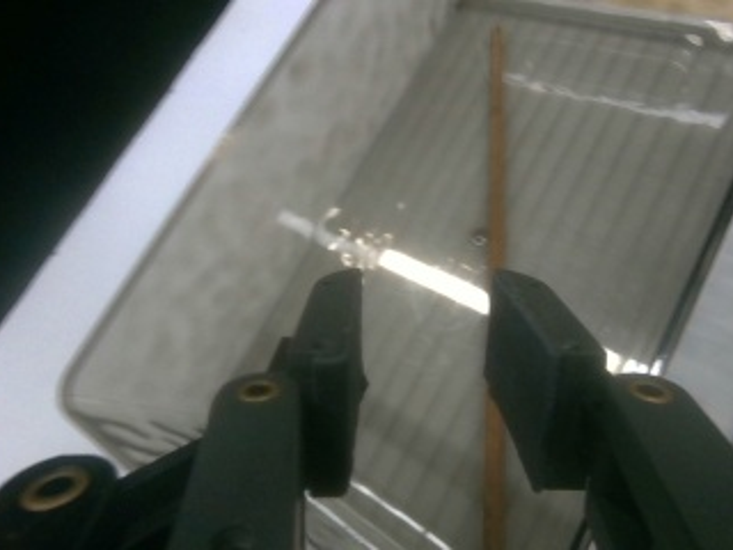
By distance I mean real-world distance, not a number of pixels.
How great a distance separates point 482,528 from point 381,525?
38 mm

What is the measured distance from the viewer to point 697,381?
0.17 metres

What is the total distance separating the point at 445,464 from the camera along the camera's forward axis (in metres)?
0.18

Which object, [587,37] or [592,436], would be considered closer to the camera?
[592,436]

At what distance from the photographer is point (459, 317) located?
0.20 metres

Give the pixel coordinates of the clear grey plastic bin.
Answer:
(241, 230)

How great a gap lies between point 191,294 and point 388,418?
0.300 feet

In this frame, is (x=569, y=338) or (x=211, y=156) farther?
(x=211, y=156)

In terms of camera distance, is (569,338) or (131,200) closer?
(569,338)

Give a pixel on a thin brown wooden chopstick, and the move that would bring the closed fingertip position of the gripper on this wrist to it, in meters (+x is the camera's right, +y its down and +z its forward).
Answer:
(493,161), offset (0.045, -0.058, 0.111)

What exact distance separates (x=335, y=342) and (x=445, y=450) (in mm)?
128

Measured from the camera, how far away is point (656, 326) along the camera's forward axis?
0.575 ft

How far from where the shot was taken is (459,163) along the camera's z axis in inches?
9.03

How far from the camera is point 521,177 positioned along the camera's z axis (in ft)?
0.71

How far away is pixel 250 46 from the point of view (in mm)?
315

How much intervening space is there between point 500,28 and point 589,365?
0.23 metres

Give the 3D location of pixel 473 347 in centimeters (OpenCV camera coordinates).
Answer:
(4.2, 2.9, 19.6)

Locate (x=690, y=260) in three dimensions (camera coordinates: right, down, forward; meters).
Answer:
(0.120, -0.005, 0.179)

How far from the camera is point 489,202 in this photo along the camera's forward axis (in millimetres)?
217
